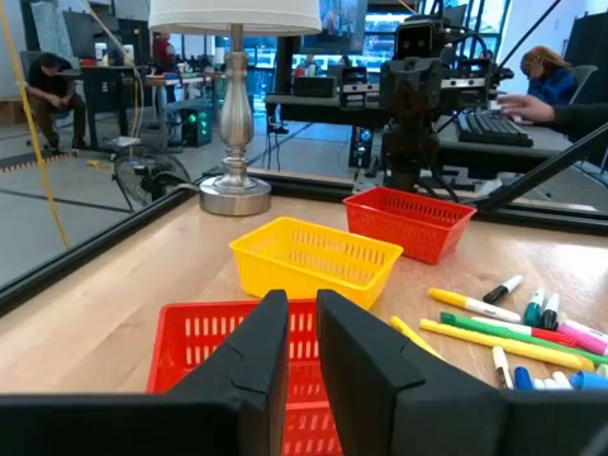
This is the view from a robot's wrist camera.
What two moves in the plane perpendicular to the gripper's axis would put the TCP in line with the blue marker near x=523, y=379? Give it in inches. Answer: 8.1 inches right, 6.7 inches down.
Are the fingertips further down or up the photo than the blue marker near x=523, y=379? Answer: Up.
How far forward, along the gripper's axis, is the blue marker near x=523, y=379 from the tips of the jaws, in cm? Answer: 17.4 centimeters.
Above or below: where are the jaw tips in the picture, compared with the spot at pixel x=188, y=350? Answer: Above.
